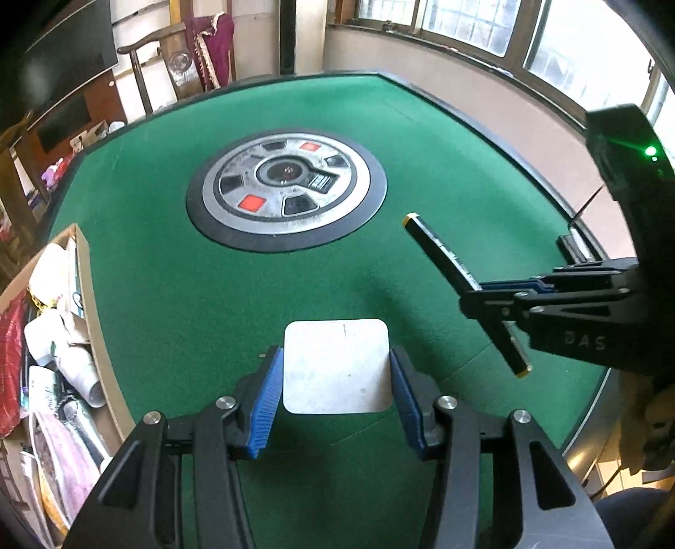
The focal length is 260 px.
Depth estimate for the spot at (354, 191), please. Answer in centimetres. 26.1
Depth estimate for the spot at (153, 185), please. Answer in centimetres. 26.0
Depth estimate for the spot at (313, 276), please. Answer in centimetres. 20.8
